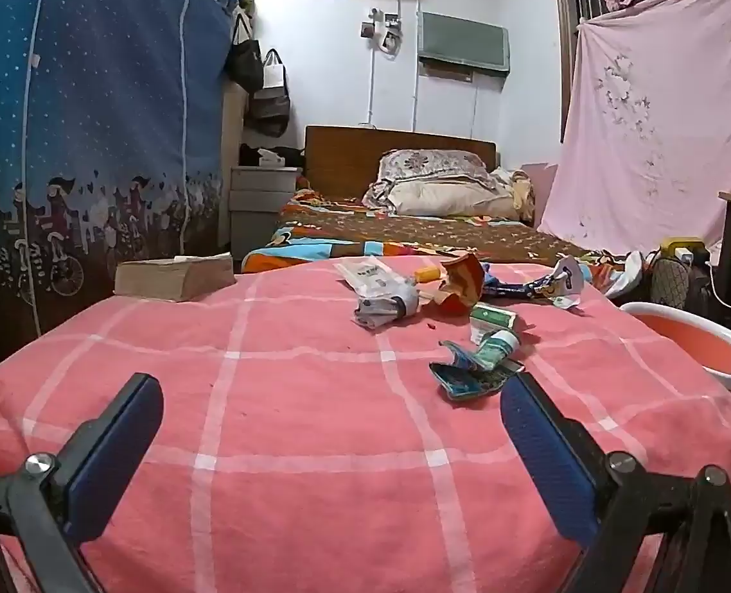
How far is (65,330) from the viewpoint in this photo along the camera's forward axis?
0.25 meters

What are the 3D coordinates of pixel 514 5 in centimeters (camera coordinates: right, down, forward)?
(121.0, -216.4, 224.8)

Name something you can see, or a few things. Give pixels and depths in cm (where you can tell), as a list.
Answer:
- bed [417,224]
- blue-white wrapper [546,287]: 37.2 cm
- blue fabric wardrobe [77,114]: 63.7 cm
- white packet [377,289]
- orange-red wrapper [462,282]: 34.2 cm
- brown cardboard box [177,275]: 34.7 cm

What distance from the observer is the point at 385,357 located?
26.5 centimetres

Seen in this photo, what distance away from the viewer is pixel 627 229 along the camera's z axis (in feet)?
4.74

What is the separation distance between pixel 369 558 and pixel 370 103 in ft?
9.67

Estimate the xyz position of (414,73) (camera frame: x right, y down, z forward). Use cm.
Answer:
(40.2, -165.5, 261.3)

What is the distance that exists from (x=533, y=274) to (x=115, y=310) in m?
0.47

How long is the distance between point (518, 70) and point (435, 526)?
120.85 inches

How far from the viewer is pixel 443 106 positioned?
2708 millimetres

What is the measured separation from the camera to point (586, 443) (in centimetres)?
7.7

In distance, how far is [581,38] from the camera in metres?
1.62

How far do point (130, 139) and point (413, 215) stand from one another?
161.8 centimetres

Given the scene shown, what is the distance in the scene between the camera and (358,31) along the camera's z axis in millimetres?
2470

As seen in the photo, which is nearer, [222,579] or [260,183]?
[222,579]

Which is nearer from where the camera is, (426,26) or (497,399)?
(497,399)

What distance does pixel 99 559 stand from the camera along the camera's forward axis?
0.11 meters

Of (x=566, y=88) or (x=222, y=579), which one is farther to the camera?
(x=566, y=88)
